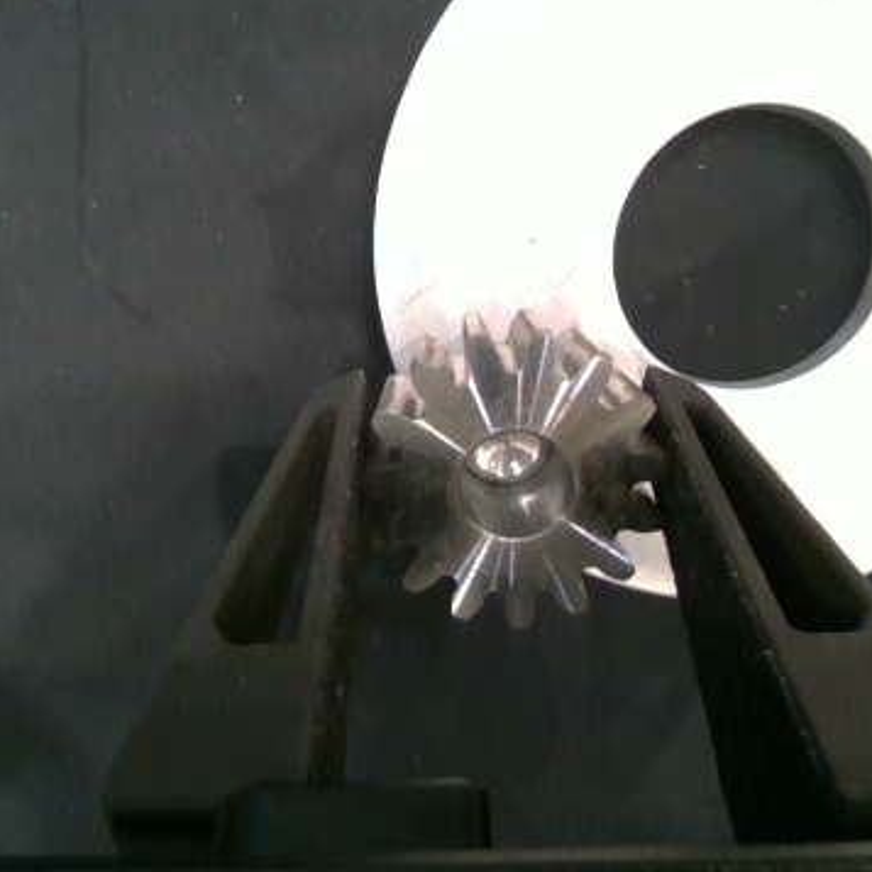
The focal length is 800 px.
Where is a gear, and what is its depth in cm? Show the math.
Location: (514, 416)
Endpoints: (499, 342), (546, 589)
Size in pixels = √((546 − 499)² + (589 − 342)²) = 251 px
True size ≈ 3.5 cm
Depth = focal length × true size ÷ size in pixels = 800 × 3.5 ÷ 251 = 11.2 cm
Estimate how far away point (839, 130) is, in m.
0.14
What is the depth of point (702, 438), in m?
0.10
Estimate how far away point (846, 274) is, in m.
0.15
